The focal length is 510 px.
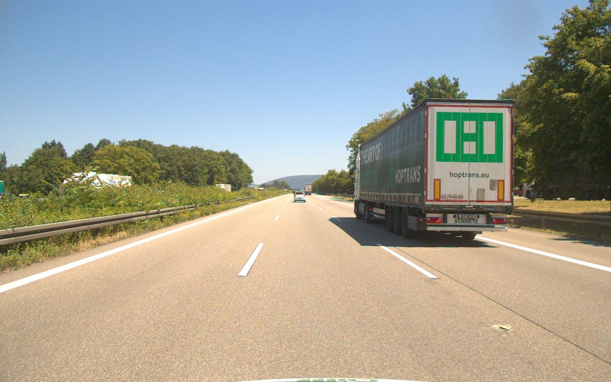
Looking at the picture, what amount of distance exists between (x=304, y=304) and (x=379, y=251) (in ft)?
22.0

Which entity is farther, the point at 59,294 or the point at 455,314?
the point at 59,294

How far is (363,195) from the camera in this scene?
26.5 metres

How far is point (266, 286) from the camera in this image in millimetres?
8373

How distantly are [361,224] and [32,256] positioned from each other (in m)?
15.7

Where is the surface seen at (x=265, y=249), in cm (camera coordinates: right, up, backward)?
(-120, -156, -1368)

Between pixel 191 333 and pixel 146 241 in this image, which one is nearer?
pixel 191 333

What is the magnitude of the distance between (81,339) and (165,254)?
7392 mm

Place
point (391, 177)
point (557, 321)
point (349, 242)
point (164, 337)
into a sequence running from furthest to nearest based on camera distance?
point (391, 177) → point (349, 242) → point (557, 321) → point (164, 337)

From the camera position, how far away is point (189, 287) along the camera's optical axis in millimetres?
8276

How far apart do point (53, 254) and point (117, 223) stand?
5.59 m

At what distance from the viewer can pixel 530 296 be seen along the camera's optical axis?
7.69m

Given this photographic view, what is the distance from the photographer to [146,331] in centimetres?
569

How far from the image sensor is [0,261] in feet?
32.9

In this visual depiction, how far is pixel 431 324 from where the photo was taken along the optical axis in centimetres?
597

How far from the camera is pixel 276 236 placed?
18.0 m

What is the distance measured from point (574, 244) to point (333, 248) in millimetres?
7352

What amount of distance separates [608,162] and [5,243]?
24.5 meters

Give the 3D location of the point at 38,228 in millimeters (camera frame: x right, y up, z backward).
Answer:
(-6371, -912, -12019)

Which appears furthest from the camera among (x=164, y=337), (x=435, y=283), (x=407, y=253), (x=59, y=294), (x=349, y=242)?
(x=349, y=242)

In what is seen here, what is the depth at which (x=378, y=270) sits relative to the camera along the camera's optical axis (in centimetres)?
1007

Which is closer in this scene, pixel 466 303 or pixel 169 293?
pixel 466 303

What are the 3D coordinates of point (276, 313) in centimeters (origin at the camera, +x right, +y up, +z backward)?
(-44, -152, -650)
